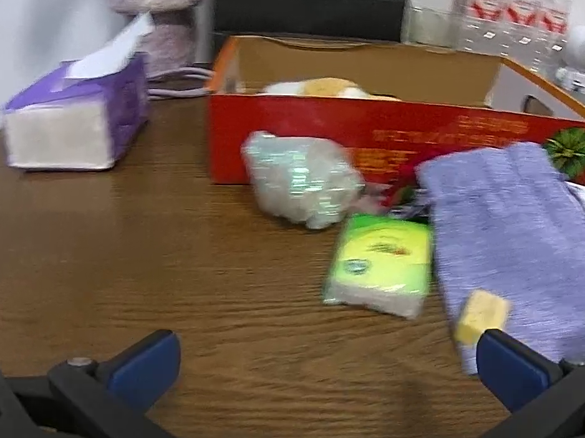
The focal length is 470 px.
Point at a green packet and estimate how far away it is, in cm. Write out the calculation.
Pixel: (382, 257)
Endpoints: (334, 256), (430, 272)
Apparent size = sqrt((430 - 334)^2 + (272 - 256)^2) = 97 px
Actual size: about 5.2 cm
Distance = focal length * actual size / apparent size = 470 * 5.2 / 97 = 25.2 cm
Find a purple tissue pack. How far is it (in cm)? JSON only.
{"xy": [60, 122], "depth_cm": 32.1}
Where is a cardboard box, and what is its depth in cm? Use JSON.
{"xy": [444, 91], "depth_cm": 55.3}
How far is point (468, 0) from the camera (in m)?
0.633
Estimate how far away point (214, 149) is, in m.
0.327
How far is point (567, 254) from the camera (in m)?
0.240
